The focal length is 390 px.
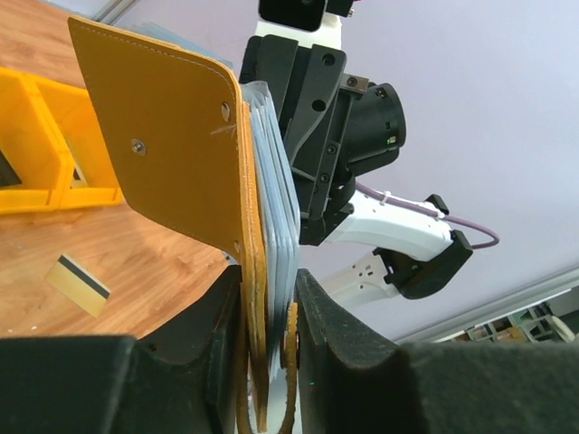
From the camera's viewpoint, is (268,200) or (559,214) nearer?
(268,200)

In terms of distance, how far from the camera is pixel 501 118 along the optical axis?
0.777 meters

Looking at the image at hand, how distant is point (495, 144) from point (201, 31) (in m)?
0.682

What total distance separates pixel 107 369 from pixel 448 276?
1.751 ft

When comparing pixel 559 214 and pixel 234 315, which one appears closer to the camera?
pixel 234 315

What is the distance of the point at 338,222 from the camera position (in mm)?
392

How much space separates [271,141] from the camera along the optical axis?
12.3 cm

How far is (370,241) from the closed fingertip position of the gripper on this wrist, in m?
0.316

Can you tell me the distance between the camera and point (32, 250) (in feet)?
1.545

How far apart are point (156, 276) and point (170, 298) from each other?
0.046 meters

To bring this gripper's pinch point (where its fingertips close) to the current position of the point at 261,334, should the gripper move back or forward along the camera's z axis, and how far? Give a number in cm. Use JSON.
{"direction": "back", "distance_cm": 3.8}

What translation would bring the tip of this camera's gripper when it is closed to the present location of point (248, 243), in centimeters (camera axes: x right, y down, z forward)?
(-0.4, -1.3, -4.1)

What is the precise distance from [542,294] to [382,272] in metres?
0.472

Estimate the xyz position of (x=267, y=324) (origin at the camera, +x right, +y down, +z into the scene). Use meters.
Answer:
(-0.007, 0.031, 0.114)

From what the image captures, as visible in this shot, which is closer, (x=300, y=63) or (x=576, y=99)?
(x=300, y=63)

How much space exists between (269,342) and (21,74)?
1.824ft

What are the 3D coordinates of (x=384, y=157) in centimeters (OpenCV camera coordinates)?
(8.1, -5.1, 34.0)

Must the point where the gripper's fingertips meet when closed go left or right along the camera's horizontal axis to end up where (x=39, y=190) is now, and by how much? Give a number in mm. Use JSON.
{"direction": "left", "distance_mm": 302}

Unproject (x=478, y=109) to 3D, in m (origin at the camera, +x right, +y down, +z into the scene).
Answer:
(0.371, -0.211, 0.785)

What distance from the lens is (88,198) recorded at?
21.42 inches

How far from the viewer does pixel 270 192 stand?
114 mm

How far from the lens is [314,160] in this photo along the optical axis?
235 millimetres

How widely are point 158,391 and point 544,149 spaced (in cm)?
89.5

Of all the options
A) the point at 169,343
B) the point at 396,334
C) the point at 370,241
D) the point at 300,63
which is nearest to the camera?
the point at 169,343

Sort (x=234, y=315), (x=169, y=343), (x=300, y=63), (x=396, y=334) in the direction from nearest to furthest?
1. (x=169, y=343)
2. (x=234, y=315)
3. (x=300, y=63)
4. (x=396, y=334)

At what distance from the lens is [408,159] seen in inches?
32.75

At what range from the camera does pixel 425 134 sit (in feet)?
2.678
